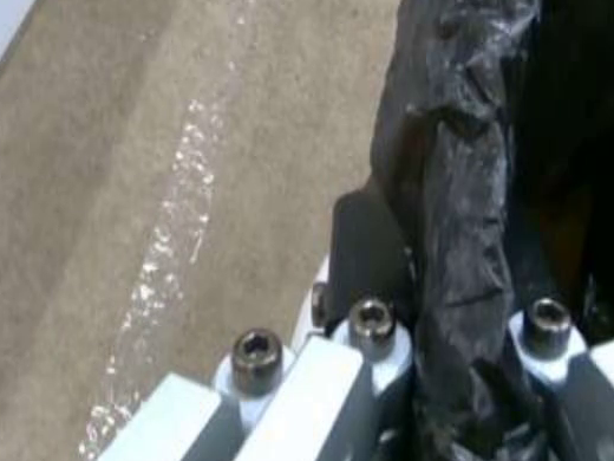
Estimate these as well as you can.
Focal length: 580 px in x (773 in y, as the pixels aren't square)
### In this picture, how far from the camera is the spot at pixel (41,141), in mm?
Roughly 636 millimetres

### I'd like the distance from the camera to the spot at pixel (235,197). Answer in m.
Roughly 0.63 metres

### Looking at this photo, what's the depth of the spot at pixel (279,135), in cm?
Roughly 67 centimetres

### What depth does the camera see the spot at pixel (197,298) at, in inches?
Roughly 23 inches

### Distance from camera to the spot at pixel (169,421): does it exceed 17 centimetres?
Nope

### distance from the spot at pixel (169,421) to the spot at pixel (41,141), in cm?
Roughly 62 centimetres

